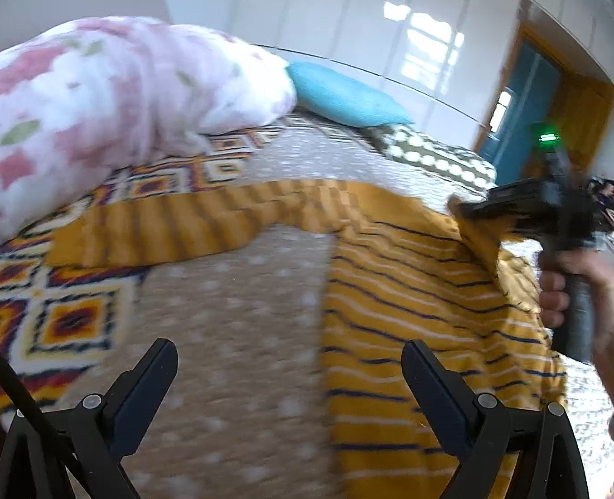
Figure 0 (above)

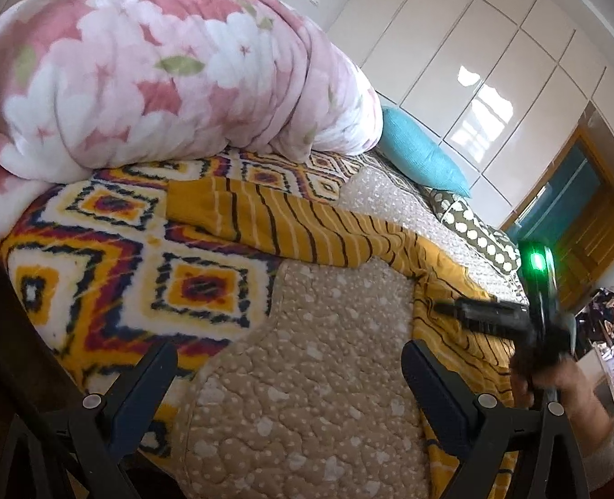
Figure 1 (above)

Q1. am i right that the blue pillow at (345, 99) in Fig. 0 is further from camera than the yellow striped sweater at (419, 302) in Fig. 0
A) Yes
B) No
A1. A

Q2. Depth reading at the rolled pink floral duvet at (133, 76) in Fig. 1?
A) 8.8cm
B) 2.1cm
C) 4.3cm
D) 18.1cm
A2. D

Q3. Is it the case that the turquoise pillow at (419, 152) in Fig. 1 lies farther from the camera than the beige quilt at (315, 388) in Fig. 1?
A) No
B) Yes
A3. B

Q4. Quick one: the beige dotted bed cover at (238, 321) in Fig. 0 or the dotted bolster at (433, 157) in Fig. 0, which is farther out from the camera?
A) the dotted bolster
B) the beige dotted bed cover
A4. A

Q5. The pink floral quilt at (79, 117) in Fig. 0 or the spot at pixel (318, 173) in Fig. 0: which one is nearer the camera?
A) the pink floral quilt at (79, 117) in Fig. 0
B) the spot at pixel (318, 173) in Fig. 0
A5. A

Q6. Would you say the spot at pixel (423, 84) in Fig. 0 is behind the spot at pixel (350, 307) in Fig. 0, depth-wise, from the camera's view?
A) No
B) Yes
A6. B

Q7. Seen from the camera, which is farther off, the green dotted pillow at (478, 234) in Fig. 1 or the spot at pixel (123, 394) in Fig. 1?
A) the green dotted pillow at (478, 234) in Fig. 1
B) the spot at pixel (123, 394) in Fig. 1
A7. A

